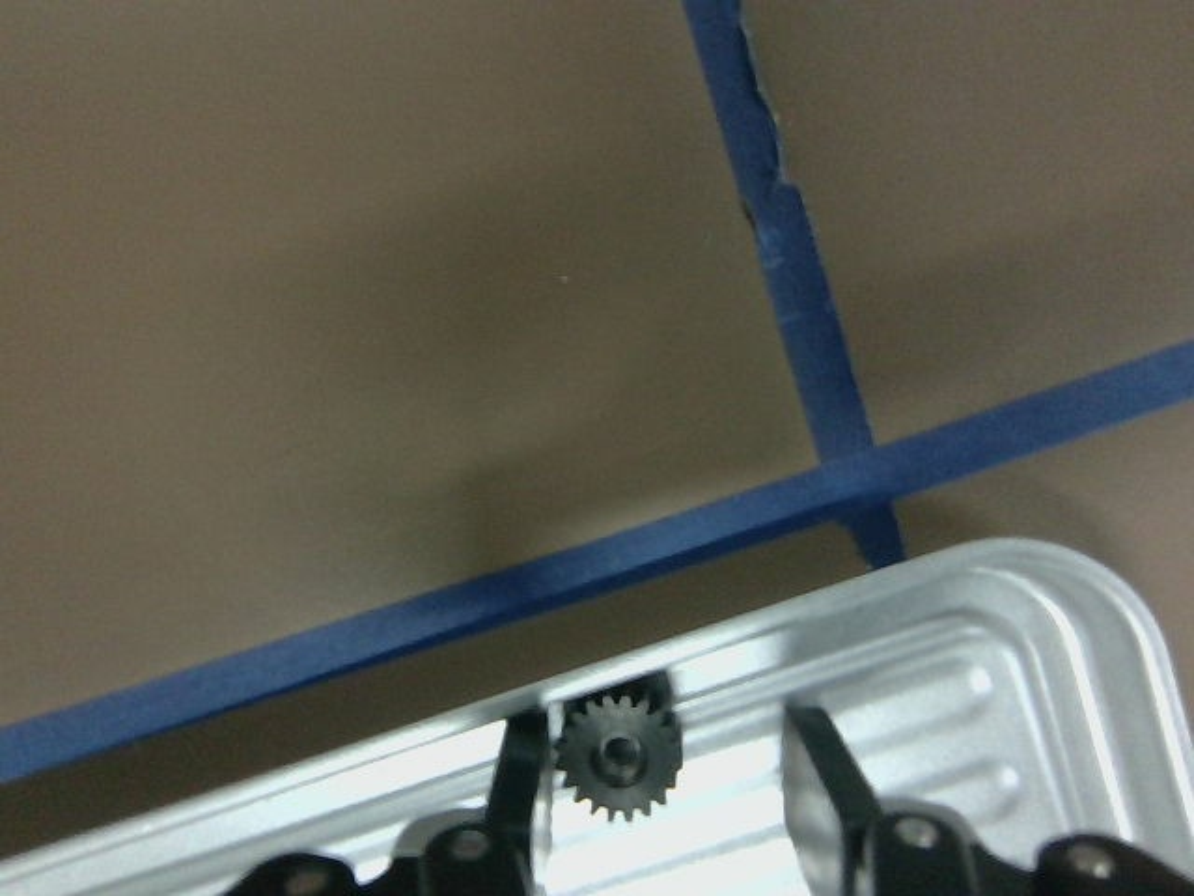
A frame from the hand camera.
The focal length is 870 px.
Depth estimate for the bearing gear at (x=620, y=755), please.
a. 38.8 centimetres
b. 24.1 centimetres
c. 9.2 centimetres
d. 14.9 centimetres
d.
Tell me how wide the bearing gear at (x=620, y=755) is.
2.1 centimetres
